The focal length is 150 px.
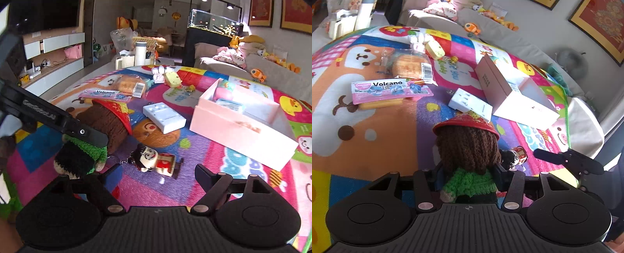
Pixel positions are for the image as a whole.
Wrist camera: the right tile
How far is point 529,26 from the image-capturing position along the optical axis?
1.21 metres

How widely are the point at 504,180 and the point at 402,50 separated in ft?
0.89

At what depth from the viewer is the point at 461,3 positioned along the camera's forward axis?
145.7 centimetres

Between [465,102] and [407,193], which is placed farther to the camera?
[465,102]

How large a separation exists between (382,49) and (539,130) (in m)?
0.46

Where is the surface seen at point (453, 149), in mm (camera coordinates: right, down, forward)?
(-13, 18, 126)

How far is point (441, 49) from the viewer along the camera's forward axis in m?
0.35

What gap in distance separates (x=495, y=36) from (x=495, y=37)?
0.01m

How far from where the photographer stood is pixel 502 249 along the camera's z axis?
35 millimetres

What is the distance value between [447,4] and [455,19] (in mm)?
314

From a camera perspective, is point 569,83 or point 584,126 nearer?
point 584,126

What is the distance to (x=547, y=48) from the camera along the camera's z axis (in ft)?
3.81

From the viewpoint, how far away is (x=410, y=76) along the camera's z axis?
21.4 centimetres

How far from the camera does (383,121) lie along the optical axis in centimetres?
16.5

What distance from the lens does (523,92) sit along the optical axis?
0.49 meters

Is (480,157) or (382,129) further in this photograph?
(382,129)

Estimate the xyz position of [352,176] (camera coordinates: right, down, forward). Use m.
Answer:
(-0.116, 0.048, 0.106)
